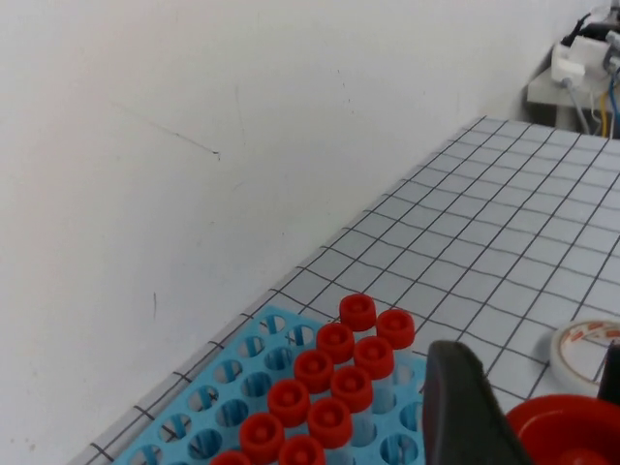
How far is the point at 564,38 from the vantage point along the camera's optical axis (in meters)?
1.15

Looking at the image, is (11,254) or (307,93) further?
(307,93)

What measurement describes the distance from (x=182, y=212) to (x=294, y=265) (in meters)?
0.20

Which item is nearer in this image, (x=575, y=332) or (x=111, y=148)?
(x=111, y=148)

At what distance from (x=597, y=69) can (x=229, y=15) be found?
0.79 metres

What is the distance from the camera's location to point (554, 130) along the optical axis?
993mm

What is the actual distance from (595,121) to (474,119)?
0.24 metres

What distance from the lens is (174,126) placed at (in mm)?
513

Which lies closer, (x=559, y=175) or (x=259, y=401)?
(x=259, y=401)

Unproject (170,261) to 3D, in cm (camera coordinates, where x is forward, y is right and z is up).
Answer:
(54.7, -13.2, -2.1)

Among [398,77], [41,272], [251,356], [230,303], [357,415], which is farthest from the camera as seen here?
[398,77]

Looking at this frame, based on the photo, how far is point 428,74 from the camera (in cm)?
83.9

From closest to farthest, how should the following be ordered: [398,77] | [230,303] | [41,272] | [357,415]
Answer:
[357,415] → [41,272] → [230,303] → [398,77]

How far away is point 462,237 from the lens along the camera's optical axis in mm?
740

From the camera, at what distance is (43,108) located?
0.42m

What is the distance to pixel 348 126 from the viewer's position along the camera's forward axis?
2.362 feet

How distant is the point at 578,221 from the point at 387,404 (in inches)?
17.19

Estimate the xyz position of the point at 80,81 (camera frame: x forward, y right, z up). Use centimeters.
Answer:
(43.7, -17.0, 11.5)

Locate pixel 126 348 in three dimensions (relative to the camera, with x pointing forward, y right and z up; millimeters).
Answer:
(533, -167, -99)

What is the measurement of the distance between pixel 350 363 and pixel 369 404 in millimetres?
40

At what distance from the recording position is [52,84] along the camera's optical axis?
421 mm

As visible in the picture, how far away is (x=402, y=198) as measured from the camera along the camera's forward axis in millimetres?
841

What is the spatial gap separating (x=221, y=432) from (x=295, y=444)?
0.10m
